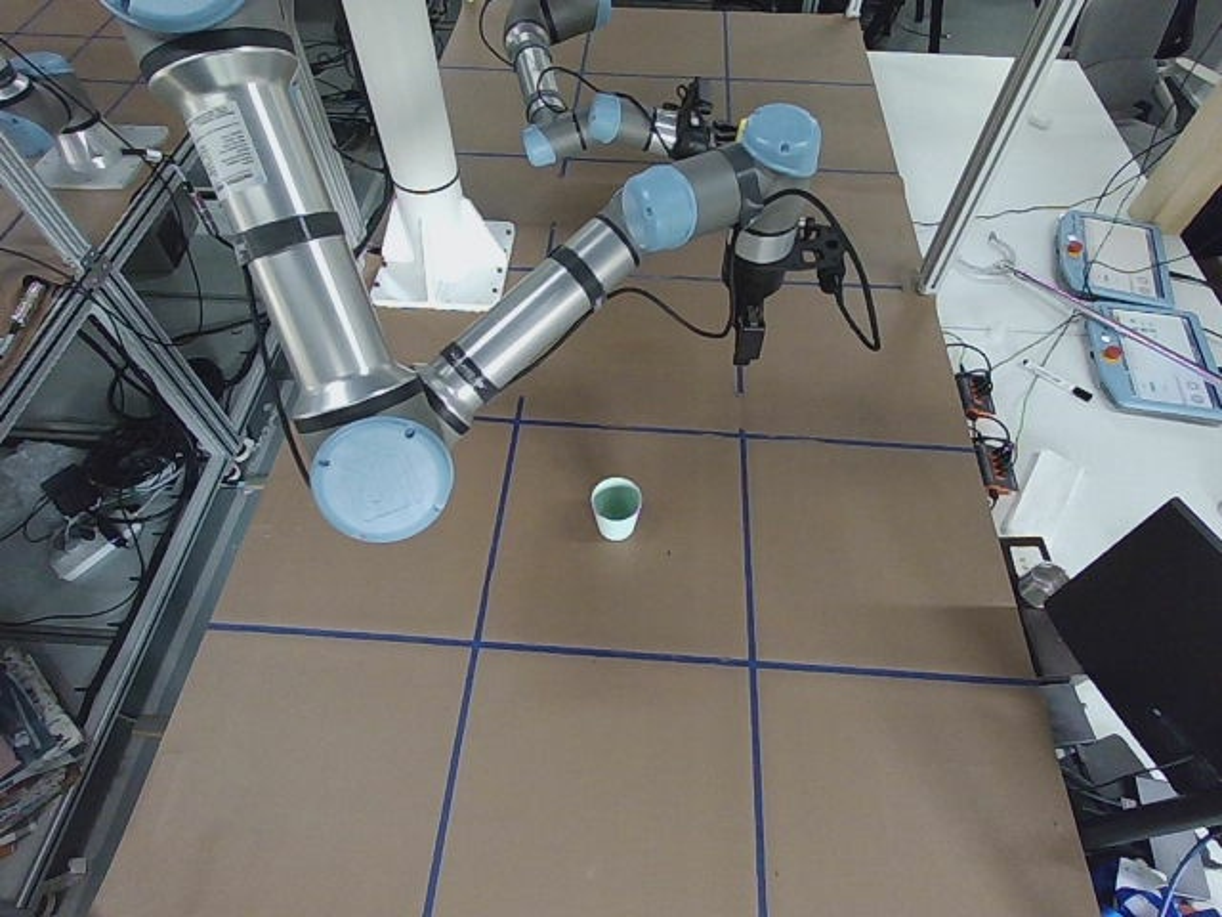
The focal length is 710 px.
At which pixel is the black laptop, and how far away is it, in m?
(1142, 621), 0.827 m
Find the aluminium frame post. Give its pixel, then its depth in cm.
(1033, 69), 105.3 cm
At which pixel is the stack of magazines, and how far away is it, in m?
(39, 742), 1.519 m
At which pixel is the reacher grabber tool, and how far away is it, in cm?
(1095, 312), 152.2 cm
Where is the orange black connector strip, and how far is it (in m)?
(995, 459), 1.287 m
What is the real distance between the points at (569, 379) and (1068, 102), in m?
1.840
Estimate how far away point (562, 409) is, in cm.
126.8
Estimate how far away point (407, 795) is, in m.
0.910
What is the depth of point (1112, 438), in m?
1.360
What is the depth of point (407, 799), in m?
0.908
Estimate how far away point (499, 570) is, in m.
1.090
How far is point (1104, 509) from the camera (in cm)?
127.2
